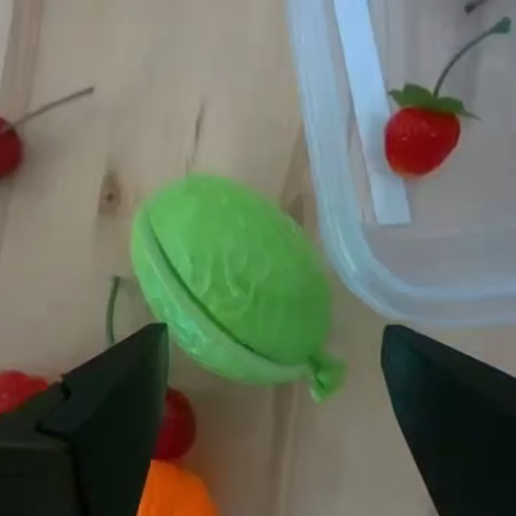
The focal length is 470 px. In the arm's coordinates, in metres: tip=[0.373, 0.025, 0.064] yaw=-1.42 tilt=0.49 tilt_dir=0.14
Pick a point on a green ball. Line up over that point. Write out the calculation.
Green ball: pixel (231, 298)
Going straight down, the gripper lands at: (273, 341)
Error right in the image ≈ -0.012 m
Error up in the image ≈ 0.011 m
Image right, in the arm's axes = (cos(yaw), sin(yaw)) = (cos(-1.42), sin(-1.42)) = (0.150, -0.989)
Image up, in the arm's axes = (-sin(yaw), cos(yaw)) = (0.989, 0.150)
Move = error right × image right + error up × image up = -0.012 × (0.150, -0.989) + 0.011 × (0.989, 0.150) = (0.009, 0.014) m
Goal = tip + move = (0.373, 0.025) + (0.009, 0.014) = (0.382, 0.039) m
Distance to move = √(0.009² + 0.014²) = 0.017 m
Lined up before moving (within 0.02 m)? 0.017 < 0.02, so yes
